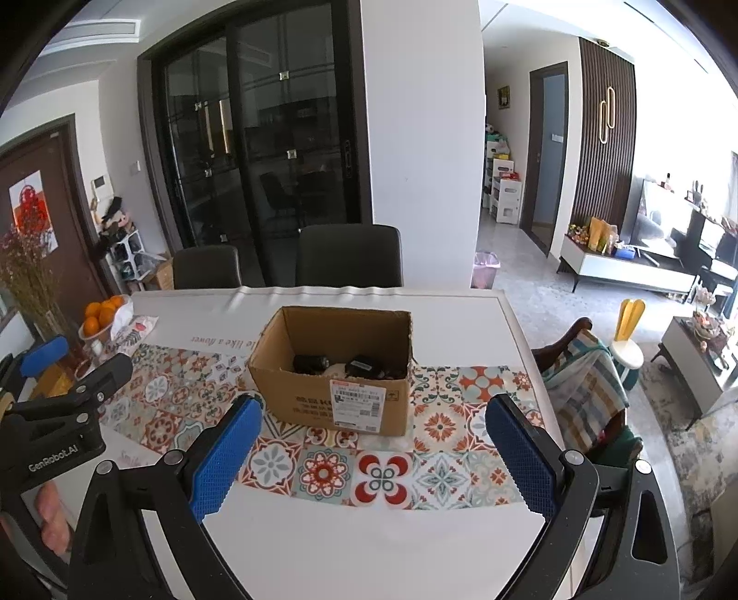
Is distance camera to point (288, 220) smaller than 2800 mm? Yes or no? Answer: Yes
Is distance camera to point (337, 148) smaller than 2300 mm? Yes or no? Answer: Yes
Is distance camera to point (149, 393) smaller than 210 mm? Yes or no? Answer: No
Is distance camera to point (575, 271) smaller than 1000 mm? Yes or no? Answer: No
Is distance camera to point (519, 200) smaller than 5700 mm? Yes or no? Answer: Yes
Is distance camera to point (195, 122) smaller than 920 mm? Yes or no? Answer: No
